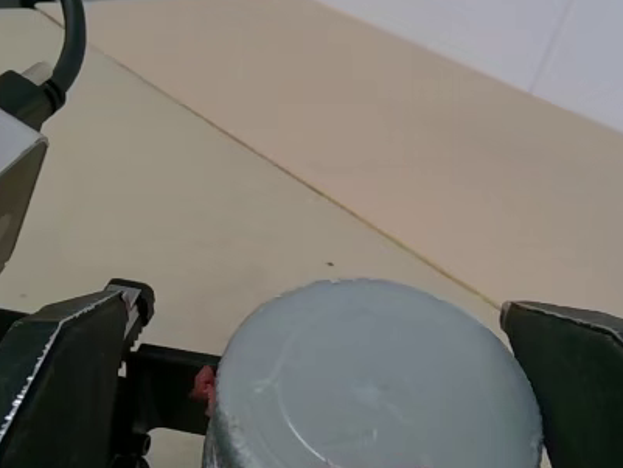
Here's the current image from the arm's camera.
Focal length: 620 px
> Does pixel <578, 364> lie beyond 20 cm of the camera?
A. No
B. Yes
A
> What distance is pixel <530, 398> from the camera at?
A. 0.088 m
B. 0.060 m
A
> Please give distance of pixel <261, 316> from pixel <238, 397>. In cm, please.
1.5 cm
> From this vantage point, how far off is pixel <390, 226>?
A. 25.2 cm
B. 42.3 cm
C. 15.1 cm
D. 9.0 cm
B
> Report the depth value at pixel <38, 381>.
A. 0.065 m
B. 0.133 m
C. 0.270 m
A
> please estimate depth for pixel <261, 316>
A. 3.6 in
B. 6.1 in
A
